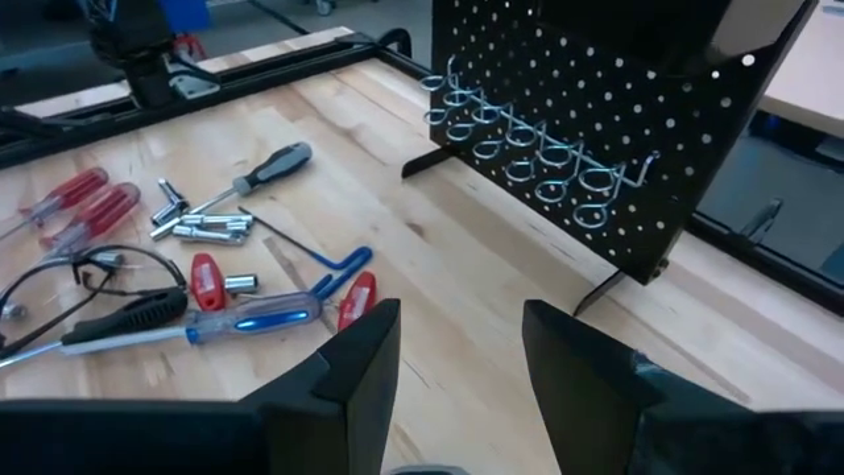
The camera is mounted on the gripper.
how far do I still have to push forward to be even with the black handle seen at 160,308 About 217 mm.
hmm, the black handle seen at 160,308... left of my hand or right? Left.
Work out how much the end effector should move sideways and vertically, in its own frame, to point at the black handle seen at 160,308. Left by 233 mm / down by 123 mm.
